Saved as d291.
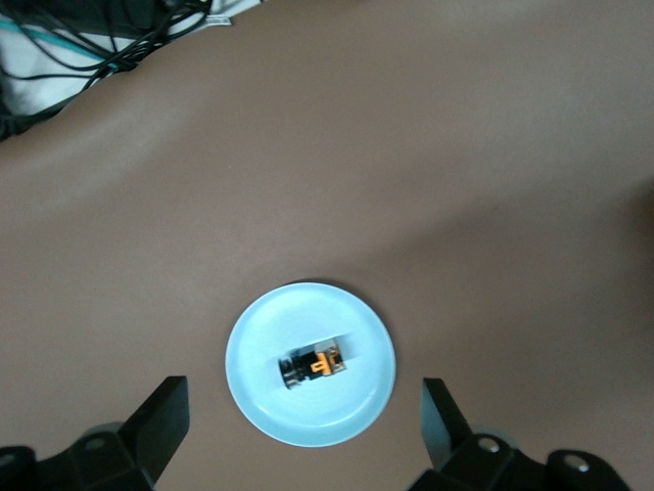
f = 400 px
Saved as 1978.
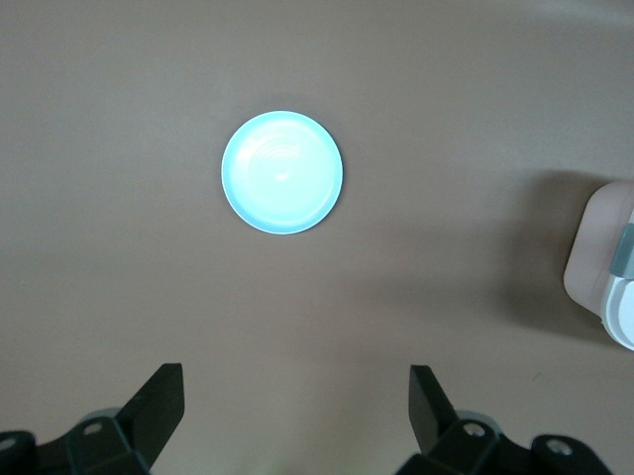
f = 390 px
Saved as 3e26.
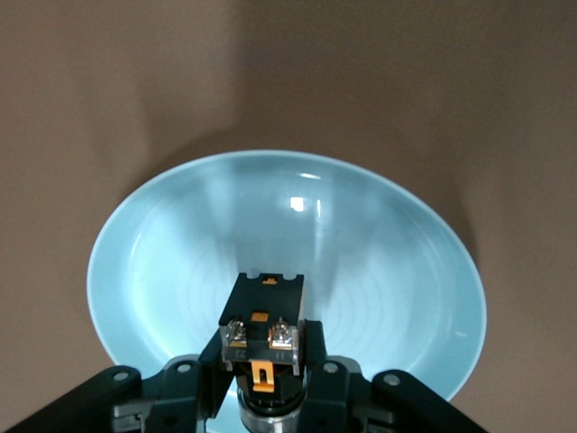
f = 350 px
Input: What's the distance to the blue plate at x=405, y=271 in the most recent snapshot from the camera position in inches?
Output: 6.1 in
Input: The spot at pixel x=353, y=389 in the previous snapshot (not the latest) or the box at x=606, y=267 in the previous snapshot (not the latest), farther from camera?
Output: The spot at pixel x=353, y=389 in the previous snapshot (not the latest)
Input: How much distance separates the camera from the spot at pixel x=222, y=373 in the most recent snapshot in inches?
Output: 5.1 in
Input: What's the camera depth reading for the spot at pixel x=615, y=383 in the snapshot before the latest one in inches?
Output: 25.0 in
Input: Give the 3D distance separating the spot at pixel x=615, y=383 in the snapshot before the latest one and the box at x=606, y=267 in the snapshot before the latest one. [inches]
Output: 11.1 in
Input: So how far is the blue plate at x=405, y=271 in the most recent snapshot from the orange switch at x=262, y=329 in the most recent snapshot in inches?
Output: 2.9 in
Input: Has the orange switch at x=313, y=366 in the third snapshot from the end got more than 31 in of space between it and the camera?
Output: No
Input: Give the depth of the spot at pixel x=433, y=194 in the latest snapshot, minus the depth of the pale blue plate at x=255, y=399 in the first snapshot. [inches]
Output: -11.9 in
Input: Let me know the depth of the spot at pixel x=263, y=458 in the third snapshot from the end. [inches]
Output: 18.3 in
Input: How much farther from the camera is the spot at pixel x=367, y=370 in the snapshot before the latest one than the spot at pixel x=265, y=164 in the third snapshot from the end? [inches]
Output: 8.4 in
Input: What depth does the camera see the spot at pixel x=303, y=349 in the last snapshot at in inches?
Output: 5.4 in
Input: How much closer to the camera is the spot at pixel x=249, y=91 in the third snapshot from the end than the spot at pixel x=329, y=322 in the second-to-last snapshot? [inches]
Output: 8.2 in
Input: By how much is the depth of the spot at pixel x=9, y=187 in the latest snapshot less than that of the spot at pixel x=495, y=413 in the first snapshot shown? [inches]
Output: 11.0 in
